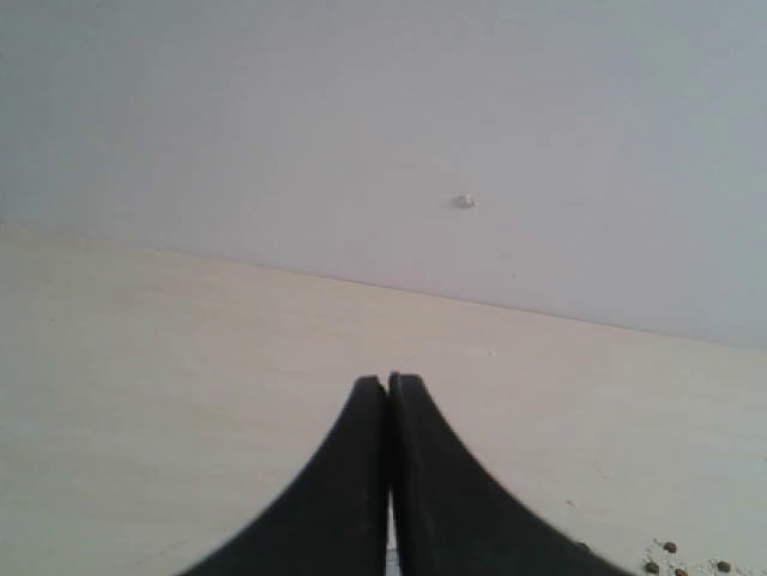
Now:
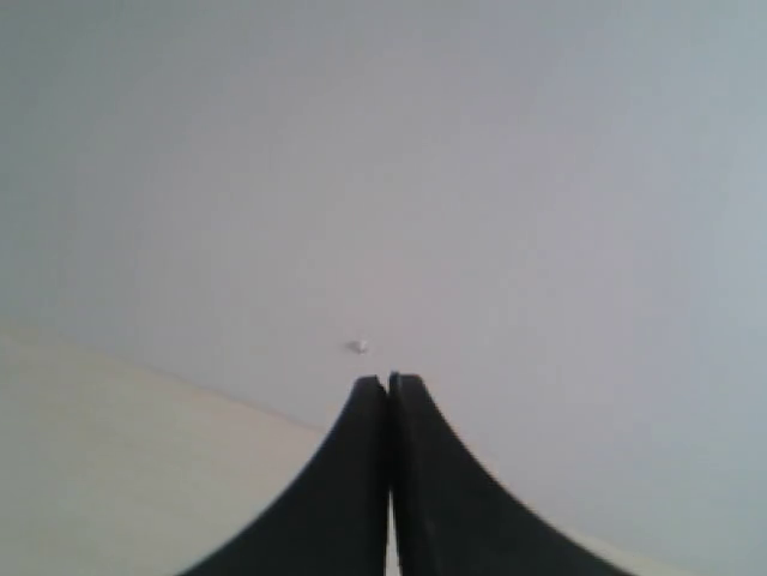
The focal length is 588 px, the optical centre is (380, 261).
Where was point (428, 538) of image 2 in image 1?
on the gripper
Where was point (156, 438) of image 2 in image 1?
[290, 322]
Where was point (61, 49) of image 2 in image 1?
out of view
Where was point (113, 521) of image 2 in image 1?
[270, 392]
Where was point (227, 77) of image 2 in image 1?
out of view
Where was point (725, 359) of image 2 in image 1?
out of view
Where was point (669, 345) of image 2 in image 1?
out of view
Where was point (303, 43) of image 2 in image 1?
out of view
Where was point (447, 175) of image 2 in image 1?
out of view
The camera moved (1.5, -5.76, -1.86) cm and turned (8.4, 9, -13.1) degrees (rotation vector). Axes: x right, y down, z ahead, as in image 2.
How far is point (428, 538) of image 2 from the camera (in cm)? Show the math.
Same point in image 1: it moves with the camera, so can't triangulate
Estimated depth ≈ 6.5 cm
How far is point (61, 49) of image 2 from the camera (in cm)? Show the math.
Same point in image 1: out of view, so can't triangulate
Estimated depth ≈ 52.6 cm
